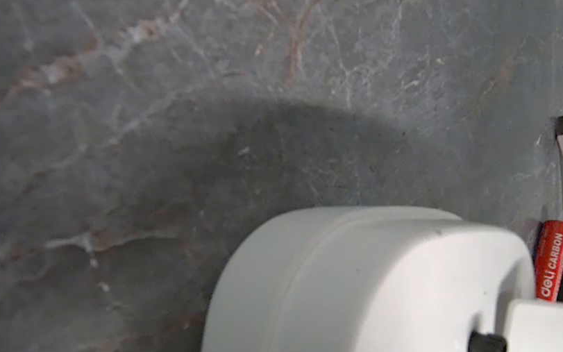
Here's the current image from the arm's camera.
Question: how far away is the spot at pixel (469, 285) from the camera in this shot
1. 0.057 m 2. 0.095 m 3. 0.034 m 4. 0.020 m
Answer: 2

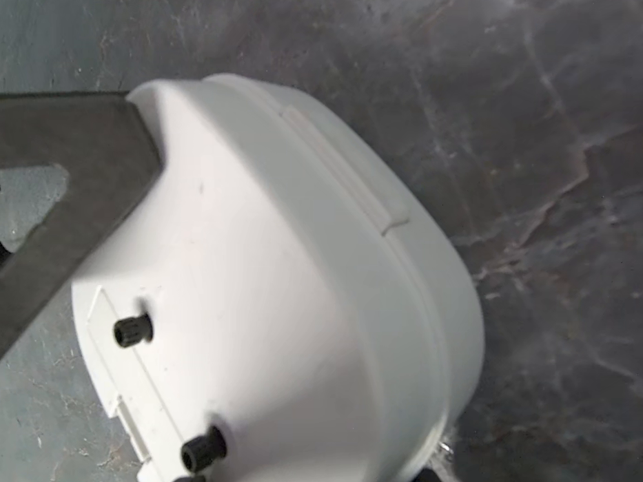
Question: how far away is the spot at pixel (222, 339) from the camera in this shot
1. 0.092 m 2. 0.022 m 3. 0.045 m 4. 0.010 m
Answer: 1

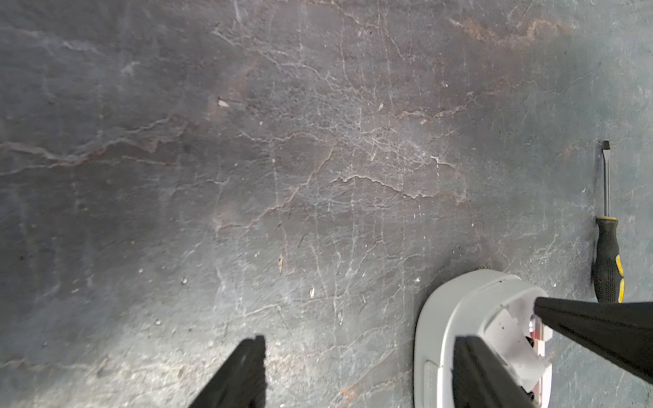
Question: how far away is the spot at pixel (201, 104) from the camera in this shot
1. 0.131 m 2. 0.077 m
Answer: 1

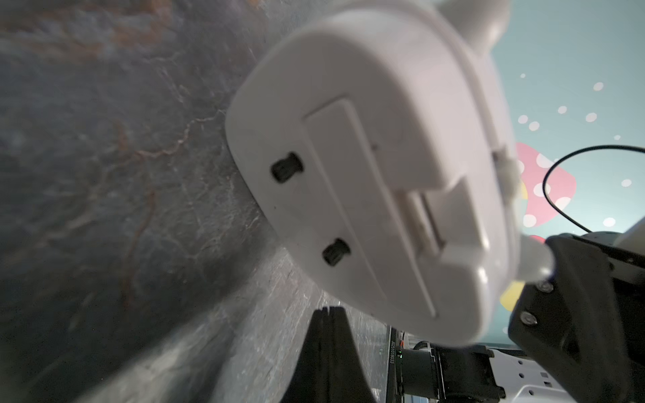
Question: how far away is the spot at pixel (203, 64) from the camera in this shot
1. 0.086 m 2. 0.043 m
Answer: 1

